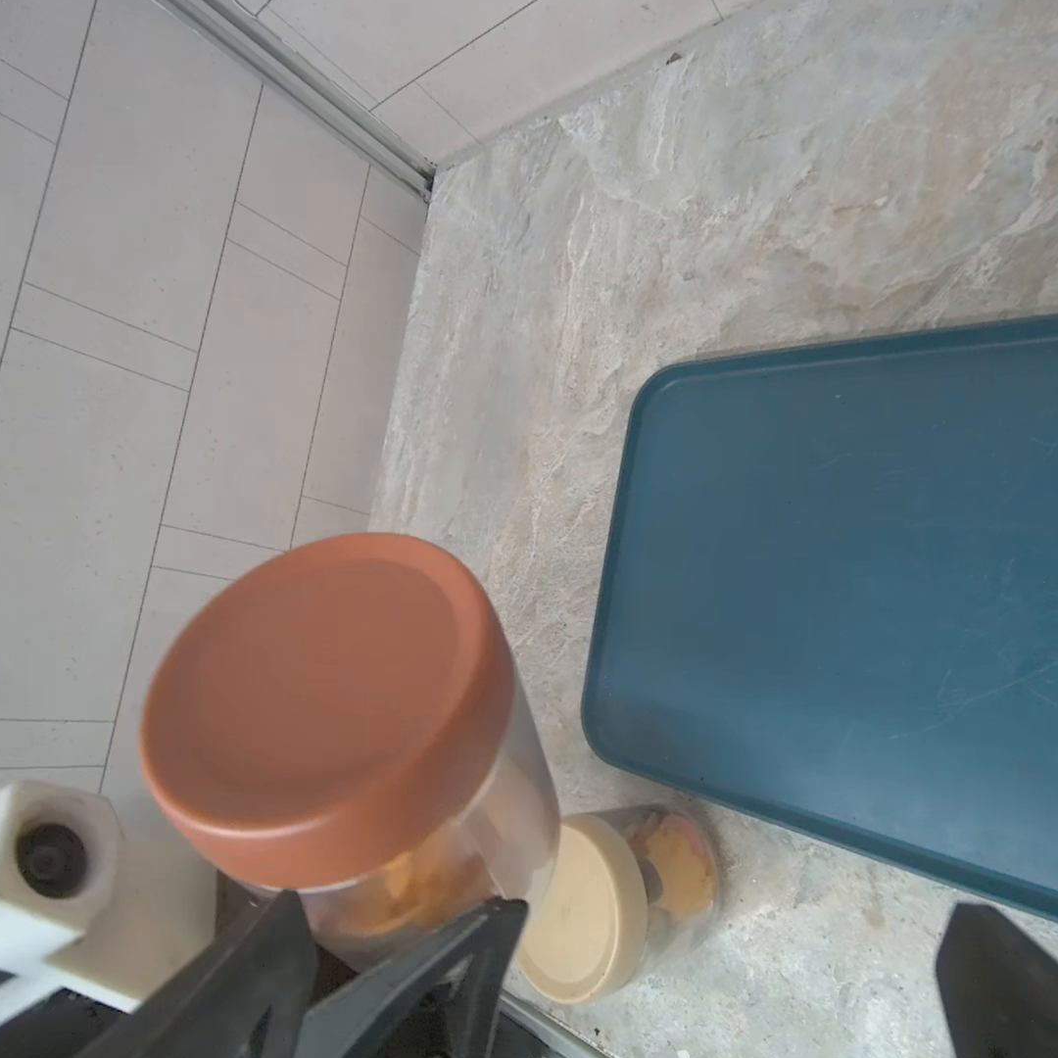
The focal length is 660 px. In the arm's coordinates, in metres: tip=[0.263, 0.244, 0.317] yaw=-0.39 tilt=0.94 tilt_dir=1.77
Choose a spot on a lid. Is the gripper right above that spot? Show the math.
Lid: at (583, 942)
Going straight down, the gripper lands at: (1000, 808)
Gap right in the image ≈ -0.177 m
Gap up in the image ≈ -0.062 m
Image right, in the arm's axes = (cos(yaw), sin(yaw)) = (cos(-0.39), sin(-0.39)) = (0.925, -0.380)
Image up, in the arm's axes = (-sin(yaw), cos(yaw)) = (0.380, 0.925)
Move = gap right * image right + gap up * image up = -0.177 * (0.925, -0.380) + (-0.062) * (0.380, 0.925) = (-0.187, 0.010) m
New position = tip + move = (0.263, 0.244) + (-0.187, 0.010) = (0.076, 0.254) m
Length of the move = sqrt((-0.187)^2 + 0.010^2) = 0.187 m
Lined up (within 0.02 m)? 0.187 >= 0.02, so no
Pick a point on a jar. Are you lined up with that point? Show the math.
Jar: at (628, 905)
Going straight down, the gripper lands at: (1000, 808)
Gap right in the image ≈ -0.154 m
Gap up in the image ≈ -0.045 m
Image right, in the arm's axes = (cos(yaw), sin(yaw)) = (cos(-0.39), sin(-0.39)) = (0.925, -0.380)
Image up, in the arm's axes = (-sin(yaw), cos(yaw)) = (0.380, 0.925)
Move = gap right * image right + gap up * image up = -0.154 * (0.925, -0.380) + (-0.045) * (0.380, 0.925) = (-0.160, 0.017) m
New position = tip + move = (0.263, 0.244) + (-0.160, 0.017) = (0.103, 0.261) m
Length of the move = sqrt((-0.160)^2 + 0.017^2) = 0.161 m
Lined up (within 0.02 m)? 0.161 >= 0.02, so no
